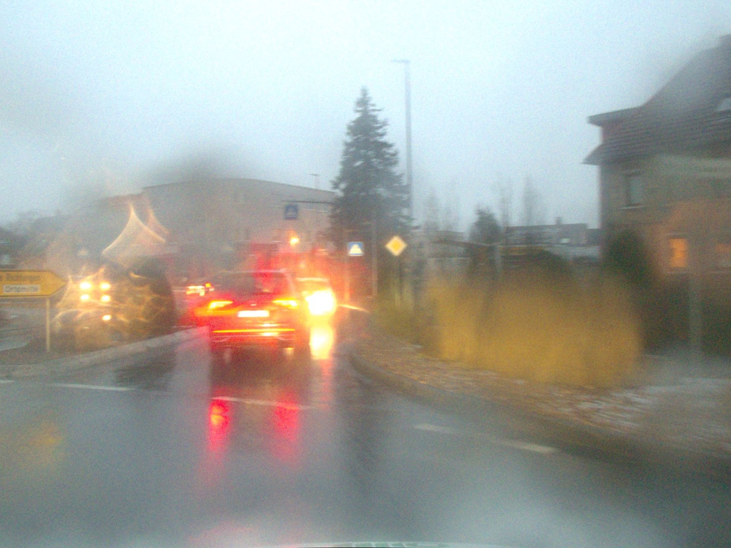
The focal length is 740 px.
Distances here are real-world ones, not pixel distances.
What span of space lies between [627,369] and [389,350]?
5524mm

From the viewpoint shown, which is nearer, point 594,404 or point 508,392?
point 594,404

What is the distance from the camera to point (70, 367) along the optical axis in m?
12.7

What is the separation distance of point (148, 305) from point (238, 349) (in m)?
6.24

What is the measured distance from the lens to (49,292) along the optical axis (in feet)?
44.9

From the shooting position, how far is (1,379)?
11.4m

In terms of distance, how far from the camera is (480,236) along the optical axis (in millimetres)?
25937

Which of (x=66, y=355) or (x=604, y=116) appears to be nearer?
(x=66, y=355)

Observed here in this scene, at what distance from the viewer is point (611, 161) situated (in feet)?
121

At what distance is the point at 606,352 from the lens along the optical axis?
30.0ft

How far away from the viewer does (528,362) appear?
10378 millimetres

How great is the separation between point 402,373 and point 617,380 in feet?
10.1

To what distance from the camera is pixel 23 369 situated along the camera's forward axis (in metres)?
11.9

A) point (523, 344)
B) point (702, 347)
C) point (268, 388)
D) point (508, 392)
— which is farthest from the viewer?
point (268, 388)

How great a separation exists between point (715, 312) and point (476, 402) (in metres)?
4.66

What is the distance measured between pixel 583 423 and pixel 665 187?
11.9 ft

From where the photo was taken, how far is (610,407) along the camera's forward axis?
7642 mm

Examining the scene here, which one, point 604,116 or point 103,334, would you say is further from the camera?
point 604,116

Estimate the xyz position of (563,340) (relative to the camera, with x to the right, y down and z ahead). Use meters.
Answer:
(2.61, 0.84, 9.78)

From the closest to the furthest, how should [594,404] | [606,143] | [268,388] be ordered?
[594,404] → [268,388] → [606,143]

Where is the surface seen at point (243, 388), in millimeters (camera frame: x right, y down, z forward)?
(-2162, 1941, 13049)

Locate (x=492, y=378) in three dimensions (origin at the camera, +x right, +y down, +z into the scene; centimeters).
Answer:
(172, 135, 1007)

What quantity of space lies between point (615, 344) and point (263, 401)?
6419mm
